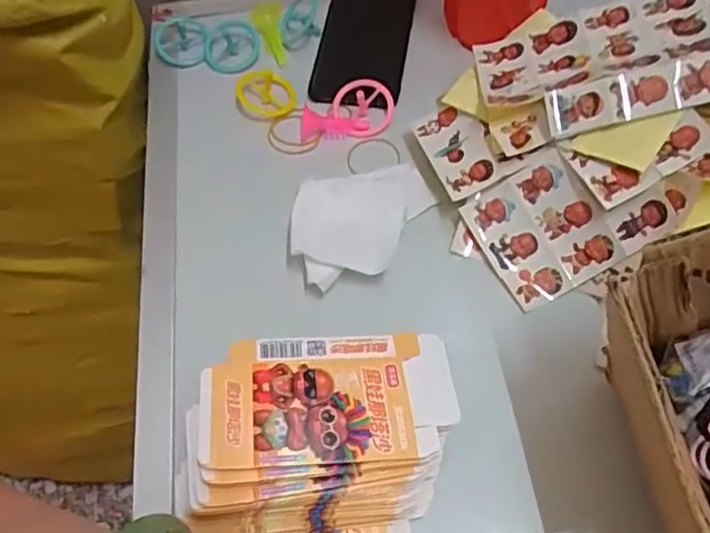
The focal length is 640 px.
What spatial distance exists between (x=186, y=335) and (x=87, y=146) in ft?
0.633

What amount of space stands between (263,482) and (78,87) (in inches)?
14.17

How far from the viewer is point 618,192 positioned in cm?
43.1

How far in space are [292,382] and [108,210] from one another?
1.112 feet

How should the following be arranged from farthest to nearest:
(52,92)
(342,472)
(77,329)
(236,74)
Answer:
(77,329)
(236,74)
(52,92)
(342,472)

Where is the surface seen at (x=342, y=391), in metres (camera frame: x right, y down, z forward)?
(-0.007, 0.073, 0.370)

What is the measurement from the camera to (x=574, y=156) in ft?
1.464

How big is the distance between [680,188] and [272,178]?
311 mm

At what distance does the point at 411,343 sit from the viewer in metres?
0.399

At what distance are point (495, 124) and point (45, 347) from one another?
1.918 feet

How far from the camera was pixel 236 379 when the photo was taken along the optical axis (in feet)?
1.203

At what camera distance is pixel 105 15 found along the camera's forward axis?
49.6 centimetres

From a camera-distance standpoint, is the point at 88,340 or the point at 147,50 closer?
the point at 147,50

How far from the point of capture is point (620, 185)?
432mm

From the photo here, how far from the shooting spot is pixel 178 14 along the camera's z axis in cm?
62.3

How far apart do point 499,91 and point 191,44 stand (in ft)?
0.932

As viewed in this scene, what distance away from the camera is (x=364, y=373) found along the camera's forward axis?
379mm

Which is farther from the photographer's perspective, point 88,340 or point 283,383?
point 88,340

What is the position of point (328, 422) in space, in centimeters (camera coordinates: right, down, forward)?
(-1.5, 8.8, 35.6)

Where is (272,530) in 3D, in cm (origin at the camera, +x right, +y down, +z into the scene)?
(-4.8, 15.3, 36.4)

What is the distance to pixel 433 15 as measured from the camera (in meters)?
0.636

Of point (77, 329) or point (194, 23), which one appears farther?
point (77, 329)

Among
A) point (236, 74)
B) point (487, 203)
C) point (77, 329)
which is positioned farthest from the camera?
point (77, 329)
